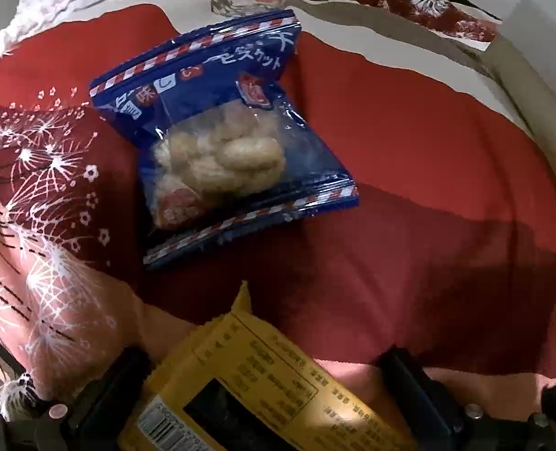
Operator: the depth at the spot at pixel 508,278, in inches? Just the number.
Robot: 3.6
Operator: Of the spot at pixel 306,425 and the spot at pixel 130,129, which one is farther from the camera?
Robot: spot at pixel 130,129
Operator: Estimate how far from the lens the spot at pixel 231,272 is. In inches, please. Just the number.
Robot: 3.6
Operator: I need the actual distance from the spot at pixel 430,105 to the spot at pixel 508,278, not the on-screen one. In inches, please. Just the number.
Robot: 3.8
